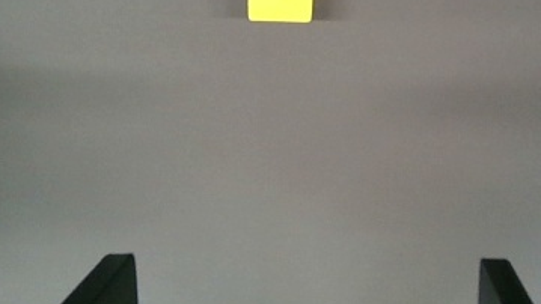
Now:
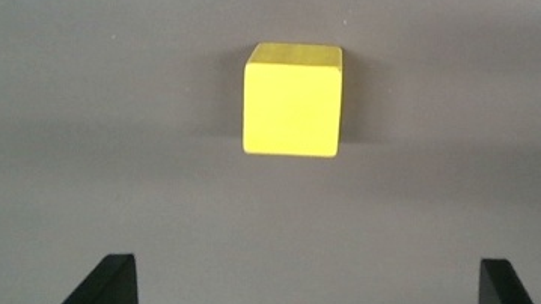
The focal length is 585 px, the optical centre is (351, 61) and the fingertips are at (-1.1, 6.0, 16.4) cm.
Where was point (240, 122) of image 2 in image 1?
[243, 6]
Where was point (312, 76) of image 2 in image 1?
out of view
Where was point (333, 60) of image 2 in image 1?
out of view
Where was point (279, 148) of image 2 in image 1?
[271, 17]
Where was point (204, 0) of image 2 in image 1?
out of view
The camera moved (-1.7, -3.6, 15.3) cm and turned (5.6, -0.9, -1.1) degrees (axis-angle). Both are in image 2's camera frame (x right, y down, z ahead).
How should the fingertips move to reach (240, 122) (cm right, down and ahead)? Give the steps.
In image 1: (243, 6)
Lens distortion: small
Without the rotation = (243, 6) rotated by (-5.6, 0.9, 1.1) degrees = (253, 61)
Disparity in y = 61 − 122 = -61 px
Pixels from centre = 61 − 61 = 0 px
Depth = (focal length × move down − pixels from centre × move ahead) ÷ disparity = (585 × (-3.6) − 0 × 15.3) ÷ (-61) = (-2106 − 0) ÷ (-61) = -2106 ÷ (-61) = 34.5 cm
Right of the camera = (x − centre x) × depth ÷ focal length = (240 − 351) × 34.5 ÷ 585 = -6.5 cm
Down from the camera = (y − centre y) × depth ÷ focal length = (122 − 61) × 34.5 ÷ 585 = 3.6 cm
Offset = (right, down, depth) − fingertips = (-6.5, 3.6, 34.5) − (-1.1, 6.0, 16.4) = (-5.4, -2.4, 18.1) cm
Between the fingers? no
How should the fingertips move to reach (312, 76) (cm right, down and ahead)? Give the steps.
In image 1: out of view, so can't triangulate
Estimated depth ≈ 29.8 cm
Right of the camera = (x − centre x) × depth ÷ focal length = (312 − 351) × 29.8 ÷ 585 = -2.0 cm
Down from the camera = (y − centre y) × depth ÷ focal length = (76 − 61) × 29.8 ÷ 585 = 0.8 cm
Offset = (right, down, depth) − fingertips = (-2.0, 0.8, 29.8) − (-1.1, 6.0, 16.4) = (-0.9, -5.2, 13.4) cm
Between the fingers? no
